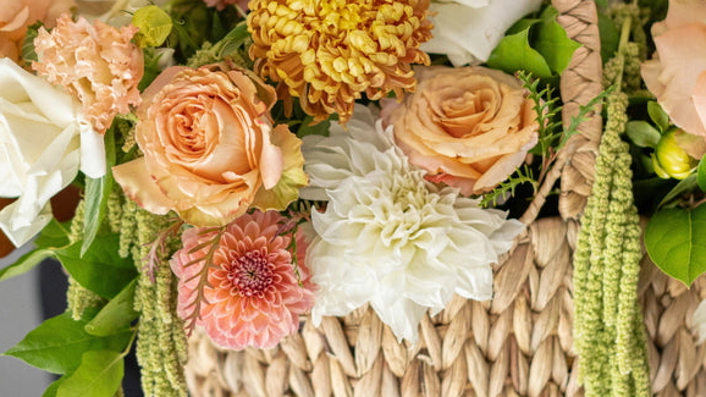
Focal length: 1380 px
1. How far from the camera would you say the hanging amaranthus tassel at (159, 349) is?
Around 80.9 centimetres.
